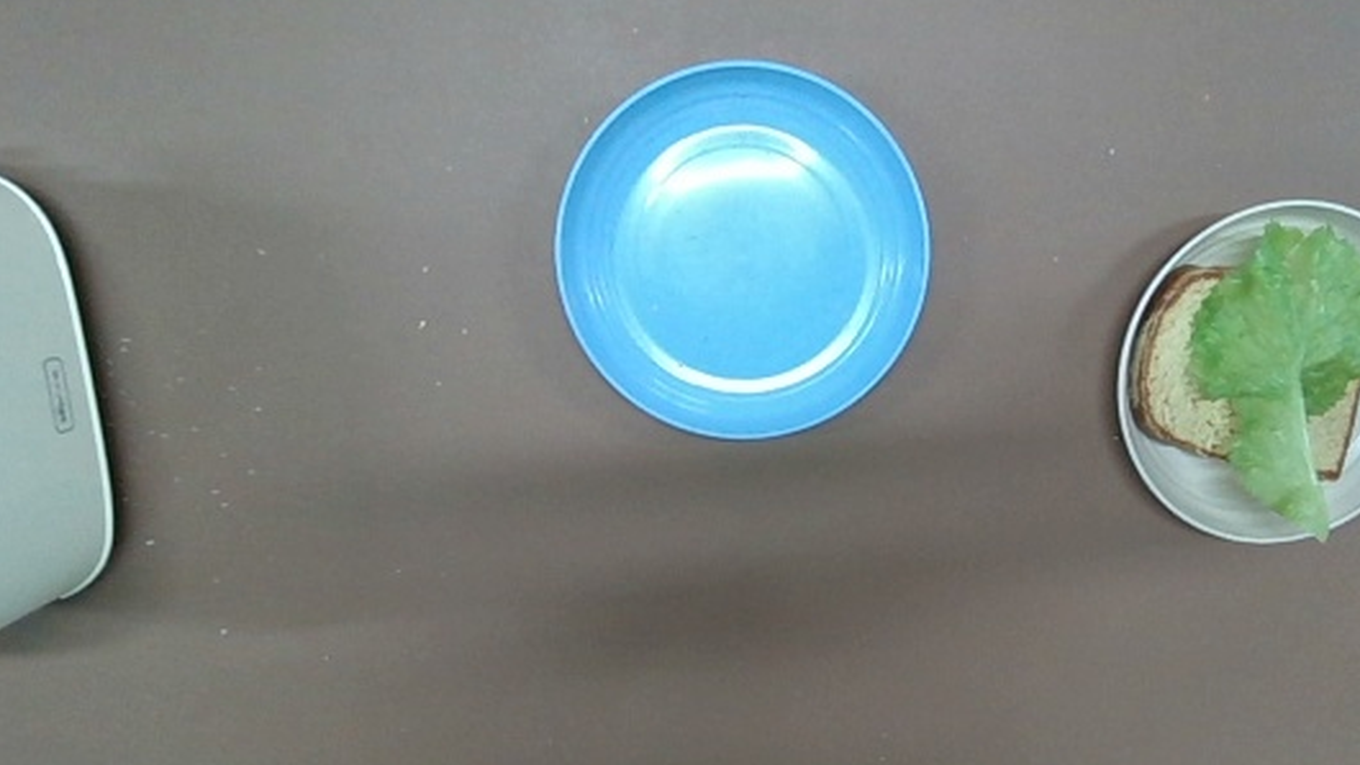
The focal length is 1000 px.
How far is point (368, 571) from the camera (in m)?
0.569
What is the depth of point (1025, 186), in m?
0.561
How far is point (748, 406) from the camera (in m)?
0.557
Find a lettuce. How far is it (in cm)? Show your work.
Location: (1297, 327)
Edges: (1242, 482), (1327, 228)
Span in pixels = √((1327 - 1242)² + (482 - 228)²) = 268 px
Real span ≈ 14.8 cm
Depth = focal length · real span / span in pixels = 1000 · 14.8 / 268 = 55.2 cm
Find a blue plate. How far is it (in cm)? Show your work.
Location: (745, 224)
Edges: (744, 62), (744, 437)
Span in pixels = 437 - 62 = 375 px
Real span ≈ 19.9 cm
Depth = focal length · real span / span in pixels = 1000 · 19.9 / 375 = 53.1 cm
